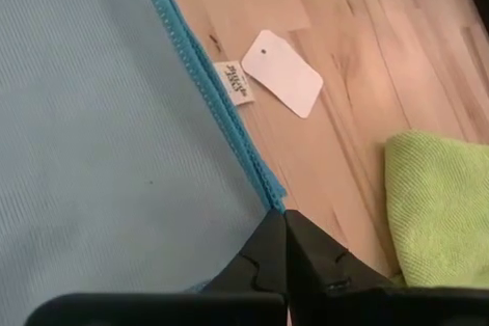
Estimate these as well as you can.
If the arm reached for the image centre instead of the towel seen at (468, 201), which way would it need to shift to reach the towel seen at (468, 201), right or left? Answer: right
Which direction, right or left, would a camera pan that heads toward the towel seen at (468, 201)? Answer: right
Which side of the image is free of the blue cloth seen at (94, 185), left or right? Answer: right
